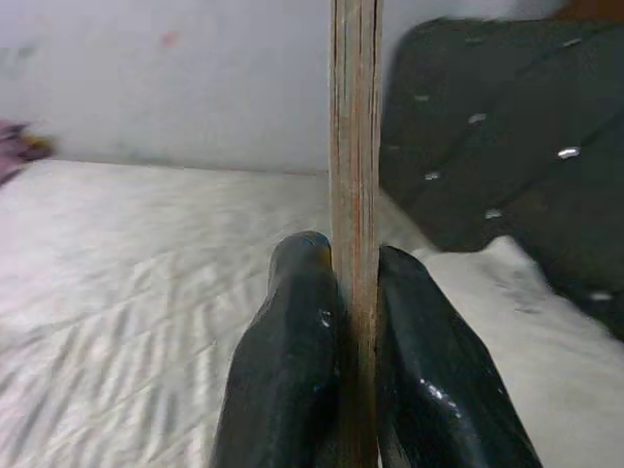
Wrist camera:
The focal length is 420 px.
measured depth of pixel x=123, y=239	962 millimetres
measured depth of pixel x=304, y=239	90 millimetres
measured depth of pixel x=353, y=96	74 millimetres
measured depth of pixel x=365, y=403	76 millimetres
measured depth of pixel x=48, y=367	624 millimetres
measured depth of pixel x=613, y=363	512 millimetres
